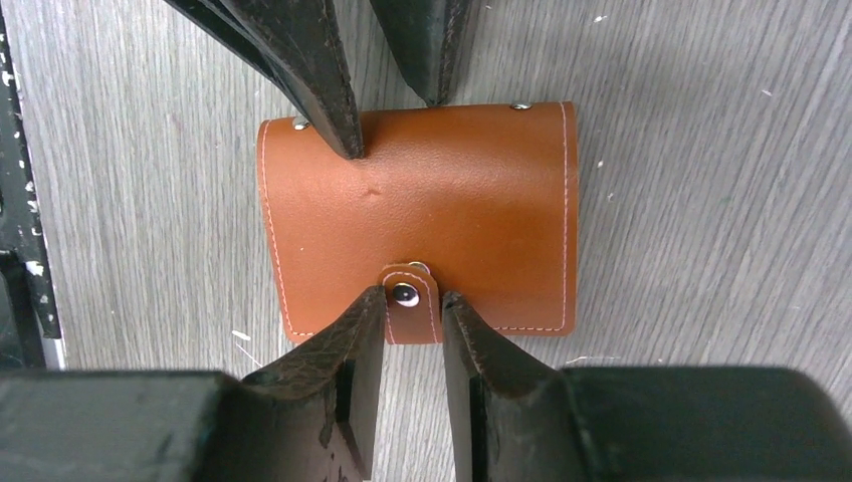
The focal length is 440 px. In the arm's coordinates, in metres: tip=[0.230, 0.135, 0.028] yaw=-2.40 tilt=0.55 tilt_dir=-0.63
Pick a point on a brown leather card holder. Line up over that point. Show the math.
Brown leather card holder: at (453, 203)
Where the gripper would land: (411, 298)
Error right in the image: about 0.013 m
Error up in the image: about 0.034 m
Image right, in the arm's axes = (cos(yaw), sin(yaw)) = (cos(-2.40), sin(-2.40)) = (-0.737, -0.675)
Image up, in the arm's axes = (-sin(yaw), cos(yaw)) = (0.675, -0.737)
Move = error right * image right + error up * image up = 0.013 * (-0.737, -0.675) + 0.034 * (0.675, -0.737) = (0.013, -0.034) m
Goal = tip + move = (0.230, 0.135) + (0.013, -0.034) = (0.243, 0.101) m
Length of the move = sqrt(0.013^2 + (-0.034)^2) = 0.036 m
Lined up before the move (within 0.02 m)? 0.036 >= 0.02, so no
